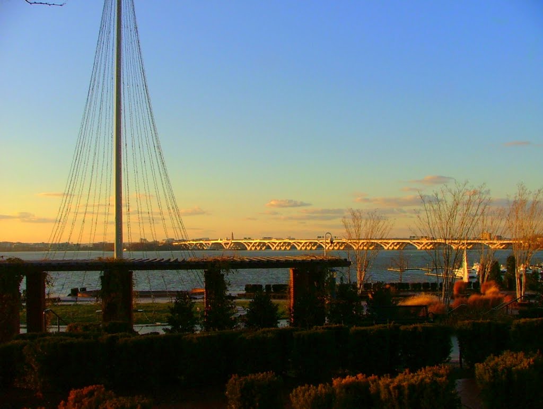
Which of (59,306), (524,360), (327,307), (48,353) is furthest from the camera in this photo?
(59,306)

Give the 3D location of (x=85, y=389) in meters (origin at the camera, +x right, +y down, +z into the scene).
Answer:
(-1.92, 1.91, 5.34)

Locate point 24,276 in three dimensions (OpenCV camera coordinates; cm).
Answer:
(-582, 169, 1220)

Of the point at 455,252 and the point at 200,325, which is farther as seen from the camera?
the point at 455,252

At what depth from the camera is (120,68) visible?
47.4 feet

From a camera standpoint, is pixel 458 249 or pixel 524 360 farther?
pixel 458 249

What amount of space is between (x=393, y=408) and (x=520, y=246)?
63.5 ft

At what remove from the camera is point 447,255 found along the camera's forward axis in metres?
18.1

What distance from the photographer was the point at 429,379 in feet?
18.9

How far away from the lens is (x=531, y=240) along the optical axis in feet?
73.2

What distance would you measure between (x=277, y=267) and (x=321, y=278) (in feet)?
3.86

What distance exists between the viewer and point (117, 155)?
14258mm

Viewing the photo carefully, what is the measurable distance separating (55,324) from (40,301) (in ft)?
19.8

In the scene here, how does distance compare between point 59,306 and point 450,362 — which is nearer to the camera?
point 450,362

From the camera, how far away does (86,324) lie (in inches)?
429

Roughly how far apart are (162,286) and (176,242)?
33.0 meters

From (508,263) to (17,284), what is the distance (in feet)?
85.4

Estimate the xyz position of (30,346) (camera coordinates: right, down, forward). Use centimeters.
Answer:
(-364, 215, 784)

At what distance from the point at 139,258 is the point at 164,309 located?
656cm

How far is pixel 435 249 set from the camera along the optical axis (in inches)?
764

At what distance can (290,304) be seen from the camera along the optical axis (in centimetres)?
1268

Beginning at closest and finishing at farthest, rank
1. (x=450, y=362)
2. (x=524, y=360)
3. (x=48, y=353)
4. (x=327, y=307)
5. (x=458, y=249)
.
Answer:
(x=524, y=360)
(x=48, y=353)
(x=450, y=362)
(x=327, y=307)
(x=458, y=249)

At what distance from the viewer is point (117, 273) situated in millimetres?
12086
